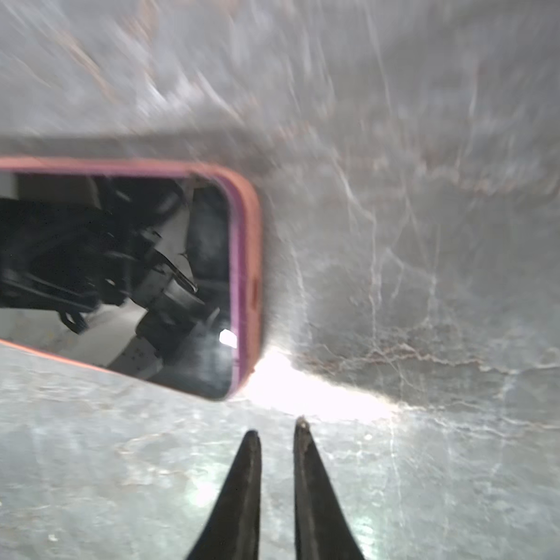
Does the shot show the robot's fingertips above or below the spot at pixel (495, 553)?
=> above
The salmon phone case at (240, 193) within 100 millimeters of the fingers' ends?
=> yes
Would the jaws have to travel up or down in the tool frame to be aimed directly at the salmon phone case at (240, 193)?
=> up
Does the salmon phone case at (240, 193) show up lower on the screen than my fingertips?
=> no
